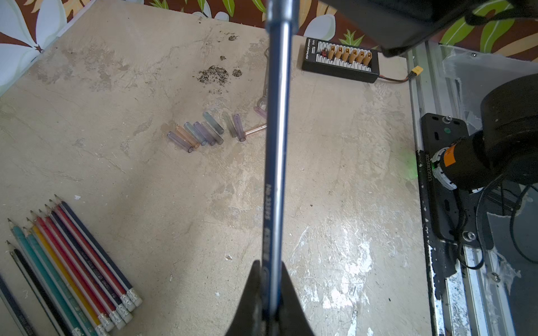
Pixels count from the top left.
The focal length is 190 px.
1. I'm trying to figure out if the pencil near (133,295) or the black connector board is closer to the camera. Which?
pencil
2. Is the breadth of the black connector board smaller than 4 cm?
No.
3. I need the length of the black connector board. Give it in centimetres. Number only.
14.3
